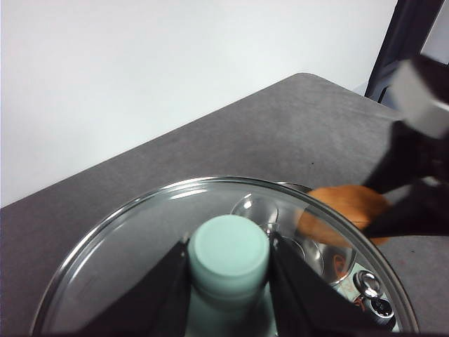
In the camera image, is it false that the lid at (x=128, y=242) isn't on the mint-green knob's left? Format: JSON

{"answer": "yes"}

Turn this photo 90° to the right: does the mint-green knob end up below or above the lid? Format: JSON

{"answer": "below"}

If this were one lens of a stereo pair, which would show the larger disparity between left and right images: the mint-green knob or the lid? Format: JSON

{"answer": "the mint-green knob"}

